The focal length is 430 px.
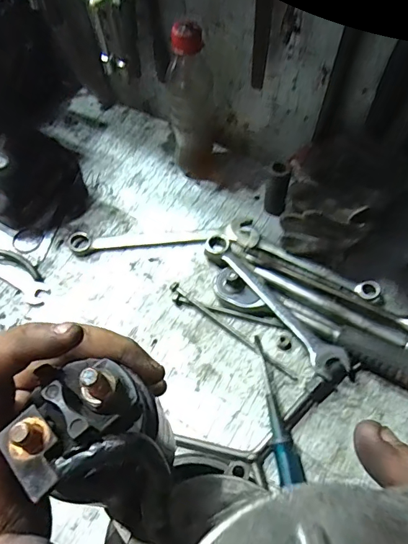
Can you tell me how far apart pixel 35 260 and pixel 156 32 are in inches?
12.10

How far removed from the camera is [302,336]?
1.425 ft

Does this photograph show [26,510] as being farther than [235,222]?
No

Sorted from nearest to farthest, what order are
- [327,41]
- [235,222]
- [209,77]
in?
1. [327,41]
2. [209,77]
3. [235,222]

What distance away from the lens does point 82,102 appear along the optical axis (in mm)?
667

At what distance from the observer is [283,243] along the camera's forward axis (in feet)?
1.593

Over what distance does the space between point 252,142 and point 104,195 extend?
0.208m

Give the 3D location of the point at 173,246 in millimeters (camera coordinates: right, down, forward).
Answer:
(-38, -31, 526)

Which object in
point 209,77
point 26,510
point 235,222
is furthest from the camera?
point 235,222

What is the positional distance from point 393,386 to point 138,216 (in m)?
0.353

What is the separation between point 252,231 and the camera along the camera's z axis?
51.4 centimetres

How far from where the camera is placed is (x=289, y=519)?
0.088 m

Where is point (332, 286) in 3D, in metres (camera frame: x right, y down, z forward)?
(0.146, 0.017, 0.486)

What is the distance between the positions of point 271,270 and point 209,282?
0.239 ft

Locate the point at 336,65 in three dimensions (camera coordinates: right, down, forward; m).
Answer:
(0.123, -0.192, 0.398)

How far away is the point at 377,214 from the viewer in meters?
0.465

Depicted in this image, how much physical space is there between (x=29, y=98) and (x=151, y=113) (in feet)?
0.612

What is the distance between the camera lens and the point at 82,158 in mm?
602

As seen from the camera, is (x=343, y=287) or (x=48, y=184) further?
(x=48, y=184)

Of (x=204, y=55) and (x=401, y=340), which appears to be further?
(x=204, y=55)

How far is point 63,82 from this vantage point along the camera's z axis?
708 mm

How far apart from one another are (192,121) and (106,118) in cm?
21.3

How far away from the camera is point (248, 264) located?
47.5 centimetres
